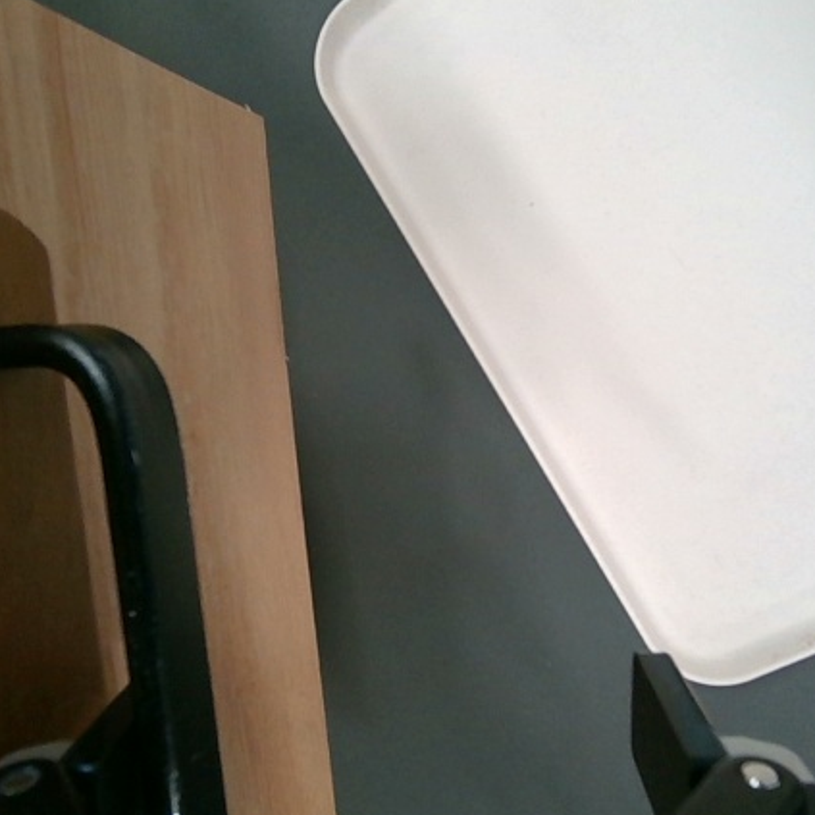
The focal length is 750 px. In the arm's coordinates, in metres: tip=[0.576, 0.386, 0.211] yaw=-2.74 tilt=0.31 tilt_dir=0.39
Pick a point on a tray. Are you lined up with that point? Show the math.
Tray: pixel (723, 201)
Spot straight below the gripper: (573, 463)
Offset right in the picture ≈ 0.069 m
Offset up in the picture ≈ 0.122 m
Picture right, in the arm's axes = (cos(yaw), sin(yaw)) = (cos(-2.74), sin(-2.74)) = (-0.920, -0.391)
Picture up, in the arm's axes = (-sin(yaw), cos(yaw)) = (0.391, -0.920)
Move = offset right × picture right + offset up × picture up = 0.069 × (-0.920, -0.391) + 0.122 × (0.391, -0.920) = (-0.016, -0.139) m
Target = tip + move = (0.576, 0.386) + (-0.016, -0.139) = (0.560, 0.247) m
Length of the move = √((-0.016)² + (-0.139)²) = 0.140 m
Lined up (within 0.02 m)? 0.140 ≥ 0.02, so no
